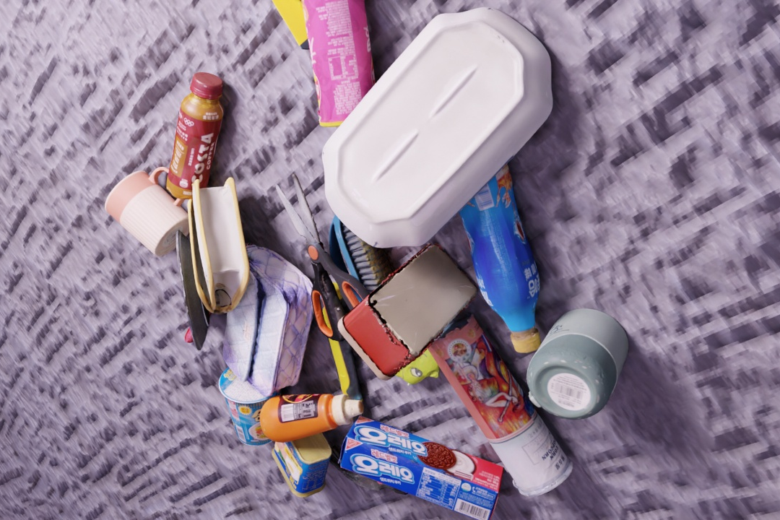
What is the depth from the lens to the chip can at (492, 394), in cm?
78.7
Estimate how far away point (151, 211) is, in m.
0.954
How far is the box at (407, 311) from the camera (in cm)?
73.9
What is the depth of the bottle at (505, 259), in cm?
71.9
